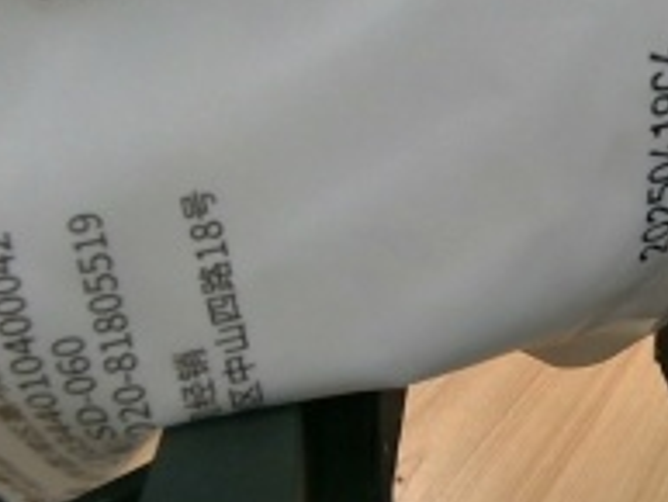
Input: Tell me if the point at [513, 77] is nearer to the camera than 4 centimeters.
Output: no
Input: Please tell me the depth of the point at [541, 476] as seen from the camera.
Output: roughly 23.8 centimeters
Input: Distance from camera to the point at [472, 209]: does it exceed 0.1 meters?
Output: no
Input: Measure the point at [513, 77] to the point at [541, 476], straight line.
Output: roughly 20.6 centimeters
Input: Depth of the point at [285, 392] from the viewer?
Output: roughly 6.9 centimeters
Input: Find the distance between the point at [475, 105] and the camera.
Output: roughly 6.0 centimeters
